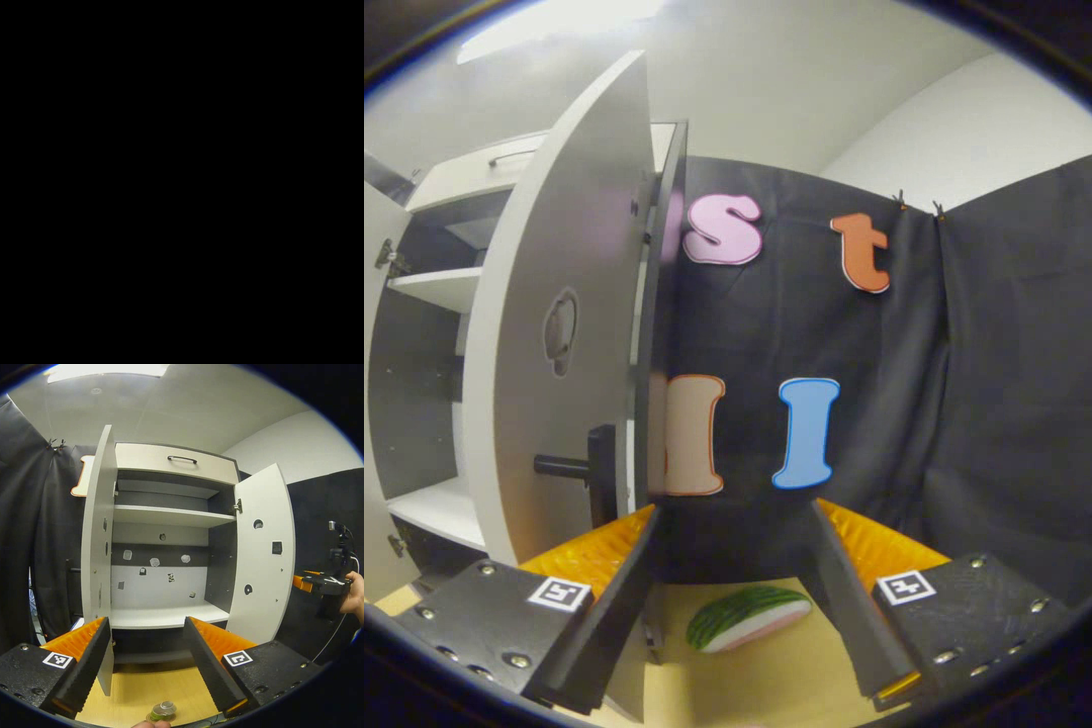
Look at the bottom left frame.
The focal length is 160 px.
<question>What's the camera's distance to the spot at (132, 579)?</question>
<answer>Maybe 69.8cm.</answer>
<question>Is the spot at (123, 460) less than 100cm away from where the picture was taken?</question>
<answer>Yes</answer>
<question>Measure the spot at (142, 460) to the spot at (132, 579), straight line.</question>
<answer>They're about 57.8cm apart.</answer>
